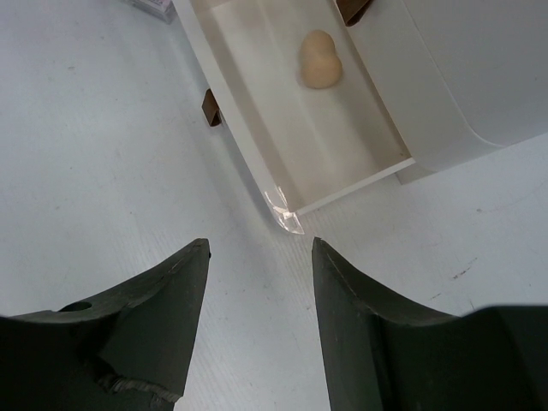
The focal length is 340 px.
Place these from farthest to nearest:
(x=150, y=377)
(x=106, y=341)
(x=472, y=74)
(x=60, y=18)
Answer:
(x=60, y=18) > (x=472, y=74) > (x=150, y=377) > (x=106, y=341)

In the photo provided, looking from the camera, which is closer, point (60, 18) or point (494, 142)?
point (494, 142)

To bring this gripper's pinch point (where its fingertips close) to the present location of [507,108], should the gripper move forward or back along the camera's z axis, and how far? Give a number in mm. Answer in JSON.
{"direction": "forward", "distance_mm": 23}

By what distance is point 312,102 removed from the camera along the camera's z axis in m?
0.342

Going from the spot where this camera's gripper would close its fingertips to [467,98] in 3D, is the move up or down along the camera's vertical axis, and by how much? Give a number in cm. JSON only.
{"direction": "up", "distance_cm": 8.1}

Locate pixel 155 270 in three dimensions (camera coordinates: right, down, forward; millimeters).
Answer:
(-38, 19, 106)

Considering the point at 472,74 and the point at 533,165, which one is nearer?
the point at 472,74

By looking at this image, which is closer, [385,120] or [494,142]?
[494,142]

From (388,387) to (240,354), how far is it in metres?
0.288

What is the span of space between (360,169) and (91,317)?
0.305 metres

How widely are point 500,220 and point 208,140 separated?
313mm

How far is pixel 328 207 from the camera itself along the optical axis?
34.0cm

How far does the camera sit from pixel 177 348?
0.104 m

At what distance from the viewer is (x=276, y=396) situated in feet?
1.050

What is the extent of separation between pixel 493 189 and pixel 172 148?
33.6cm

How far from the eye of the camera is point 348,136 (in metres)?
0.340

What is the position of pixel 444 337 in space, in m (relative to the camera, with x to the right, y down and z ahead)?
(0.022, 0.016, 0.042)

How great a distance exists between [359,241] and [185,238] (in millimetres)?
173

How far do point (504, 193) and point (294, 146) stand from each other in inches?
8.95

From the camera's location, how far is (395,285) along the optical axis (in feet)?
1.100

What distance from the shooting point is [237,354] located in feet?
1.056

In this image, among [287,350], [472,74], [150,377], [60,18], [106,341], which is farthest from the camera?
[60,18]

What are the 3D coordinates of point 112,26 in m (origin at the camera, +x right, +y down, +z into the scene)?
(-0.170, -0.193, 0.348)

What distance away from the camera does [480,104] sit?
0.185 metres

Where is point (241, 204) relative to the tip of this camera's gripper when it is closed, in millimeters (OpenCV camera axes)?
(-26, -23, 187)

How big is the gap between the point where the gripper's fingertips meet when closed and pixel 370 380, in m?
0.090

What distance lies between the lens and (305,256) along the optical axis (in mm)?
334
